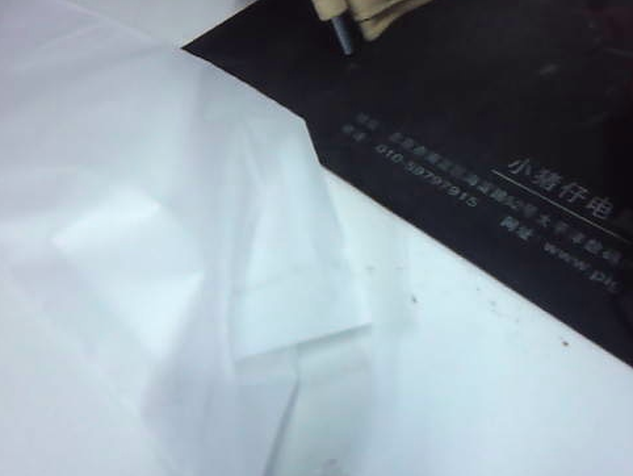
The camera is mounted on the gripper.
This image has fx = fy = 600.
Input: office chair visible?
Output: no
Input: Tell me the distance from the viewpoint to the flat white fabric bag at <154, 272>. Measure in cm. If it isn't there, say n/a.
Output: I'd say 19.8 cm.
